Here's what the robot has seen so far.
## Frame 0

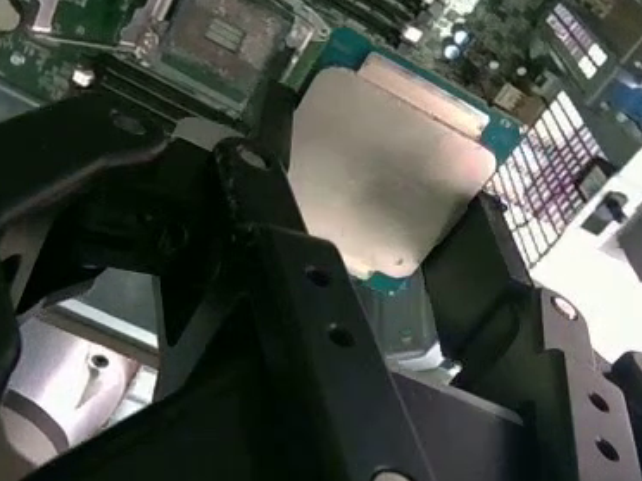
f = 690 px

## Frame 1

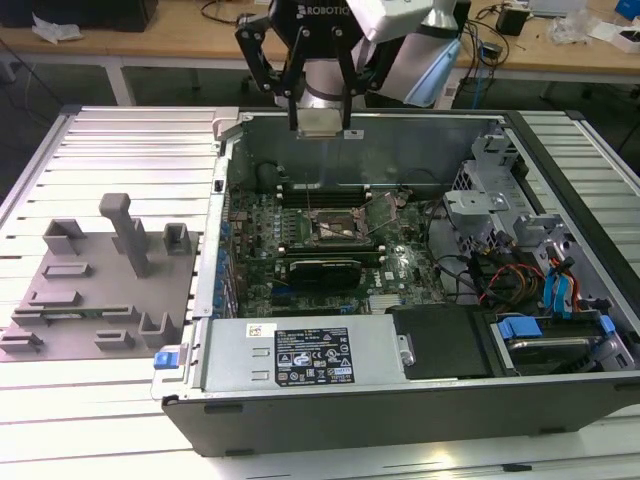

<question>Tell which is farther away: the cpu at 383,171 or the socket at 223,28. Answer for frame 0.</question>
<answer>the socket</answer>
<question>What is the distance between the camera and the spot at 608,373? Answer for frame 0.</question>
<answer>114 millimeters</answer>
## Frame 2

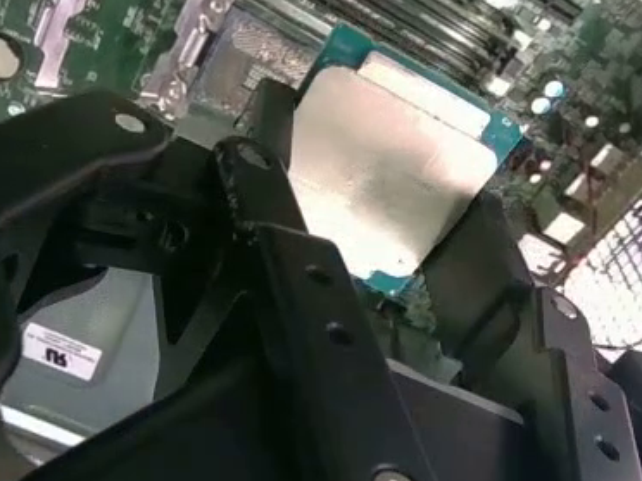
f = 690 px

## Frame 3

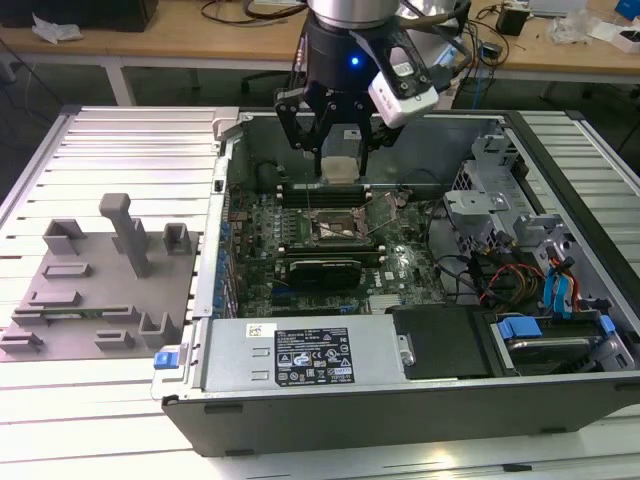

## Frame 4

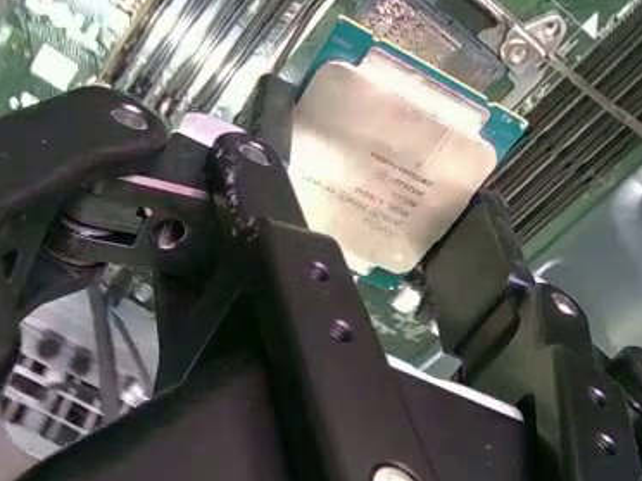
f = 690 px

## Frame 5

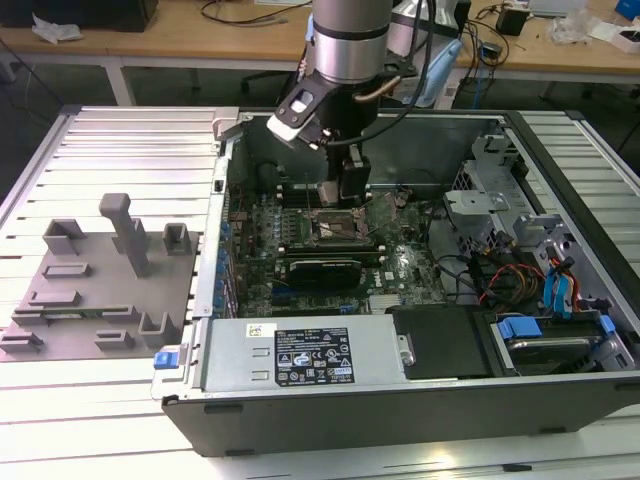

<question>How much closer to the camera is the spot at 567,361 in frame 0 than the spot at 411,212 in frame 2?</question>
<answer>47 millimeters</answer>
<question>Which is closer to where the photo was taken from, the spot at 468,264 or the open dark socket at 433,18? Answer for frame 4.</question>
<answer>the spot at 468,264</answer>
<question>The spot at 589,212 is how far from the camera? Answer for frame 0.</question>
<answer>256 millimeters</answer>
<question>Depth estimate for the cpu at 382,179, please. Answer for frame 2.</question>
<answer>142 millimeters</answer>
